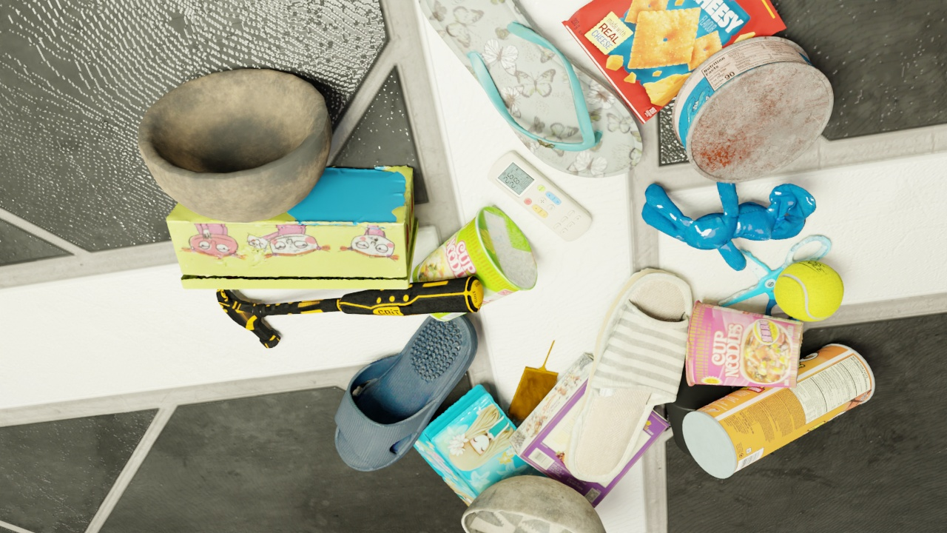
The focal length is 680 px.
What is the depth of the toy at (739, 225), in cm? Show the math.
Edge pixels: (642, 208), (814, 210)
Physical size parallel to the image plane ≈ 17.3 cm
Apparent size = √((814 - 642)² + (210 - 208)²) = 172 px
Distance = focal length · physical size / apparent size = 680 · 17.3 / 172 = 68.4 cm
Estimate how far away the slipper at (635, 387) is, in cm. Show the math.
Edge pixels: (665, 270), (604, 482)
Physical size parallel to the image plane ≈ 25.4 cm
Apparent size = √((665 - 604)² + (482 - 270)²) = 221 px
Distance = focal length · physical size / apparent size = 680 · 25.4 / 221 = 78.2 cm
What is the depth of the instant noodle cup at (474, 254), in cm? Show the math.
Edge pixels: (415, 282), (499, 208)
Physical size parallel to the image plane ≈ 11.9 cm
Apparent size = √((499 - 415)² + (282 - 208)²) = 112 px
Distance = focal length · physical size / apparent size = 680 · 11.9 / 112 = 72.2 cm
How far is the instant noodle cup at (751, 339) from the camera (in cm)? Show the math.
Edge pixels: (686, 346), (801, 345)
Physical size parallel to the image plane ≈ 12.5 cm
Apparent size = √((801 - 686)² + (346 - 345)²) = 115 px
Distance = focal length · physical size / apparent size = 680 · 12.5 / 115 = 73.9 cm
